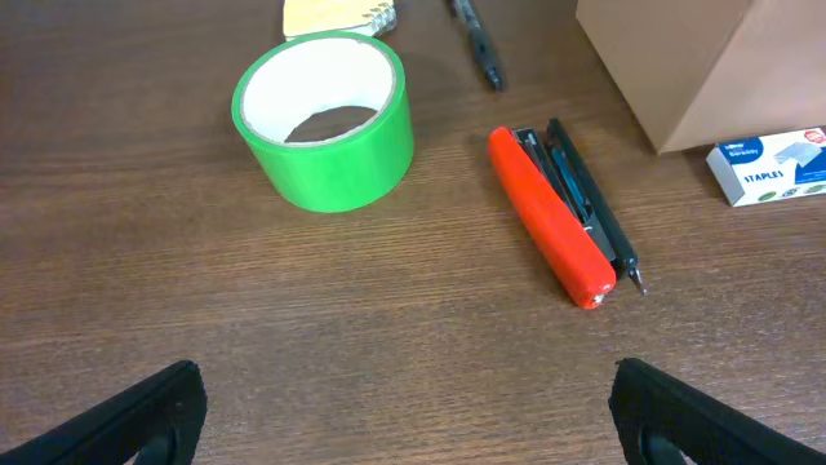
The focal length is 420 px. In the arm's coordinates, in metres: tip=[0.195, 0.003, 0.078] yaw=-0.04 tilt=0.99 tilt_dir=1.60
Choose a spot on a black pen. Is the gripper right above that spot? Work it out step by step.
Black pen: pixel (480, 47)
Where the gripper would land: (434, 425)
Offset right in the picture ≈ 0.036 m
Offset up in the picture ≈ 0.233 m
Picture right, in the arm's axes = (cos(yaw), sin(yaw)) = (cos(-0.04), sin(-0.04)) = (0.999, -0.040)
Picture up, in the arm's axes = (-sin(yaw), cos(yaw)) = (0.040, 0.999)
Move = offset right × picture right + offset up × picture up = 0.036 × (0.999, -0.040) + 0.233 × (0.040, 0.999) = (0.045, 0.231) m
Goal = tip + move = (0.195, 0.003) + (0.045, 0.231) = (0.240, 0.234) m
Length of the move = √(0.045² + 0.231²) = 0.235 m
Lined up (within 0.02 m)? 0.235 ≥ 0.02, so no
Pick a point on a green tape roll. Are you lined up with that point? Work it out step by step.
Green tape roll: pixel (331, 70)
Where the gripper would land: (434, 425)
Offset right in the picture ≈ -0.056 m
Offset up in the picture ≈ 0.189 m
Picture right, in the arm's axes = (cos(yaw), sin(yaw)) = (cos(-0.04), sin(-0.04)) = (0.999, -0.040)
Picture up, in the arm's axes = (-sin(yaw), cos(yaw)) = (0.040, 0.999)
Move = offset right × picture right + offset up × picture up = -0.056 × (0.999, -0.040) + 0.189 × (0.040, 0.999) = (-0.048, 0.191) m
Goal = tip + move = (0.195, 0.003) + (-0.048, 0.191) = (0.147, 0.194) m
Length of the move = √((-0.048)² + 0.191²) = 0.197 m
Lined up (within 0.02 m)? 0.197 ≥ 0.02, so no
